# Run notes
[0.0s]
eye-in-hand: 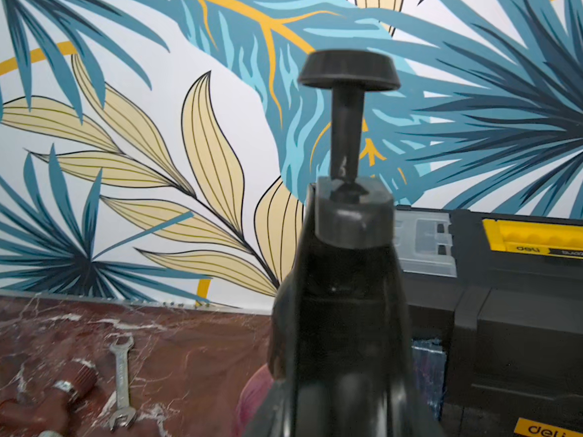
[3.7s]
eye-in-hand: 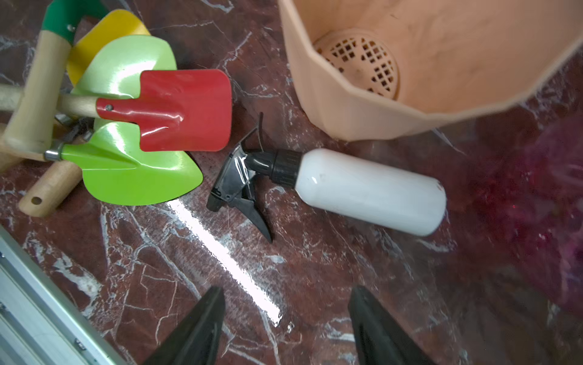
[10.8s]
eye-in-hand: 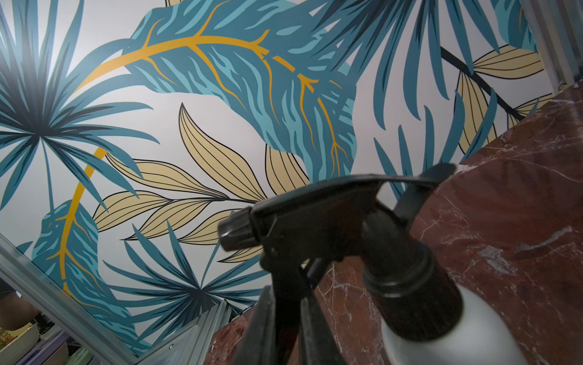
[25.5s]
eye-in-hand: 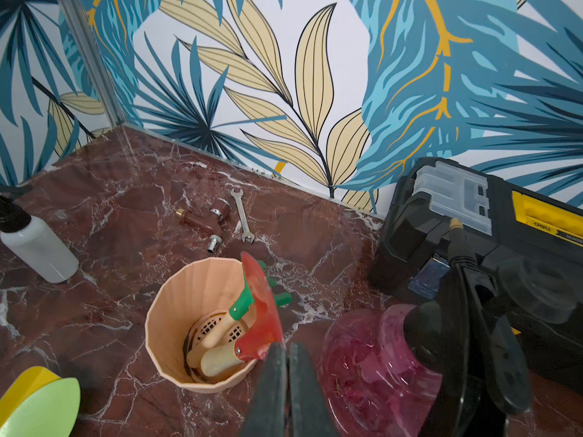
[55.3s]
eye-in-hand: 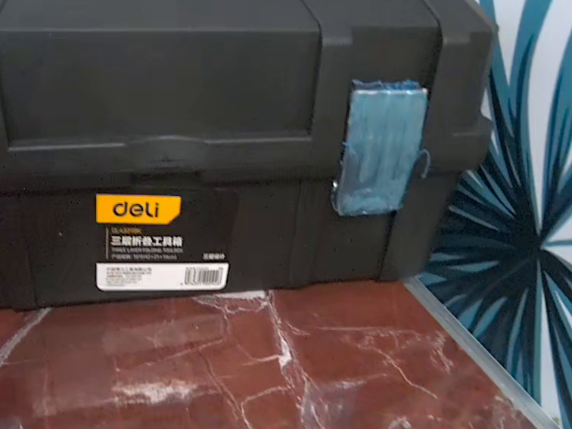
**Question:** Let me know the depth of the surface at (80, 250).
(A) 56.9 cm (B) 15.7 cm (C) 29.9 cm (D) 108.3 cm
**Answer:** C

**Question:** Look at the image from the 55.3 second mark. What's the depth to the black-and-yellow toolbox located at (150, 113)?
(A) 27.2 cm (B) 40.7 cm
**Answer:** A

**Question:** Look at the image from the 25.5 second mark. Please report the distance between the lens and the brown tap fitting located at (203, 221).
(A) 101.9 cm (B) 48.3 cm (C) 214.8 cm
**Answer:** B

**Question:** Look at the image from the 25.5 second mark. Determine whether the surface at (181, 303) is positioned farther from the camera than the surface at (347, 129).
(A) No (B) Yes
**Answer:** A

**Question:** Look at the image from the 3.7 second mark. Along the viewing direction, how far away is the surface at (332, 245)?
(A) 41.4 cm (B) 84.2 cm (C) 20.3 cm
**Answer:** C

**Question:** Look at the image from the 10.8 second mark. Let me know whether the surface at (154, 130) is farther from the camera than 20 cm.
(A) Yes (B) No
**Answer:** A

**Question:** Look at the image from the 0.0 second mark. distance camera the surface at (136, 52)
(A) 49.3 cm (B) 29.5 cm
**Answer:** A

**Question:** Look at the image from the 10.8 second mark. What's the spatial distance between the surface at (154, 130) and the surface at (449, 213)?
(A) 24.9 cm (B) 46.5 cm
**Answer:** B

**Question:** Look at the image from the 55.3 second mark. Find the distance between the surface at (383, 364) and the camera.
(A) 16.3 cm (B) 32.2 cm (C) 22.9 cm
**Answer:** B

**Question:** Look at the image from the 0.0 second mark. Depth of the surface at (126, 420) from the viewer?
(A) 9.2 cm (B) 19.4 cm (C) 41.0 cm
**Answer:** C

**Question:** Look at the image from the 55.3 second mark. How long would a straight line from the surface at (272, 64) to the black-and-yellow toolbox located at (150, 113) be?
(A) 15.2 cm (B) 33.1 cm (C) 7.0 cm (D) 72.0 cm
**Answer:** C

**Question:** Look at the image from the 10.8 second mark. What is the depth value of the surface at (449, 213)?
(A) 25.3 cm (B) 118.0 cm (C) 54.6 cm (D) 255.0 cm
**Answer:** A

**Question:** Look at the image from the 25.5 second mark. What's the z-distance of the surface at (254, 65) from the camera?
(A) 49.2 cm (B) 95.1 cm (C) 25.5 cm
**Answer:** A

